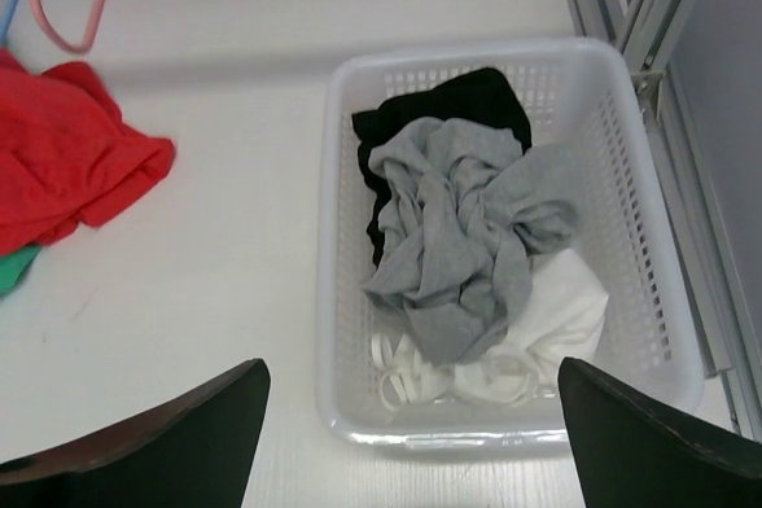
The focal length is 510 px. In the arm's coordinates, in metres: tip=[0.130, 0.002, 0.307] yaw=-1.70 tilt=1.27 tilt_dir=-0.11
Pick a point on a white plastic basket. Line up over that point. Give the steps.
White plastic basket: at (572, 83)
Going straight down, the gripper lands at: (433, 449)
Gap right in the image ≈ 0.133 m
Gap up in the image ≈ 0.334 m
Image right, in the arm's axes = (cos(yaw), sin(yaw)) = (cos(-1.70), sin(-1.70)) = (-0.129, -0.992)
Image up, in the arm's axes = (-sin(yaw), cos(yaw)) = (0.992, -0.129)
Move = gap right · image right + gap up · image up = 0.133 · (-0.129, -0.992) + 0.334 · (0.992, -0.129) = (0.314, -0.175) m
Goal = tip + move = (0.130, 0.002) + (0.314, -0.175) = (0.444, -0.173) m
Distance to move = √(0.314² + (-0.175)²) = 0.359 m
Already lined up (within 0.02 m)? 0.359 ≥ 0.02, so no
